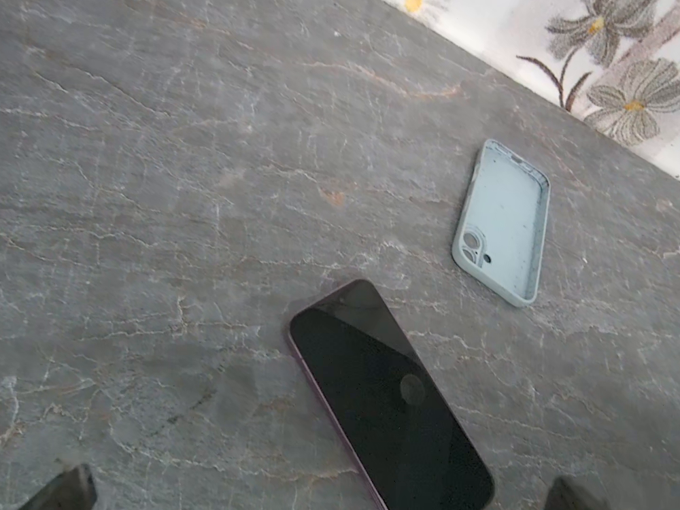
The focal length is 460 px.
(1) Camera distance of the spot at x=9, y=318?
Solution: approx. 22.5 centimeters
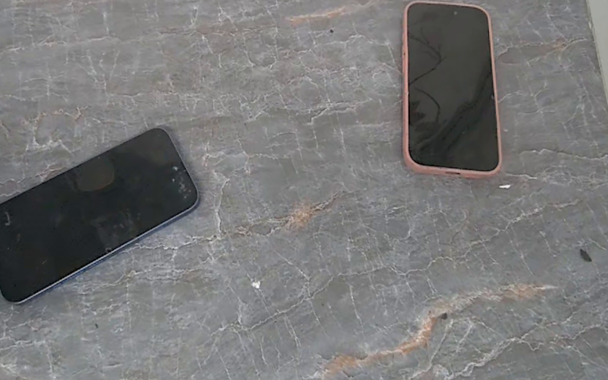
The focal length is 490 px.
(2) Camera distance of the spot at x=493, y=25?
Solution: approx. 44.3 centimeters
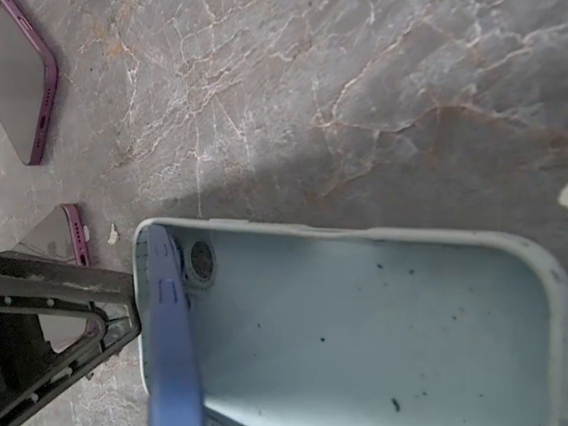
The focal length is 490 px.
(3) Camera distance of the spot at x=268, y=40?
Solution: approx. 16.4 centimeters
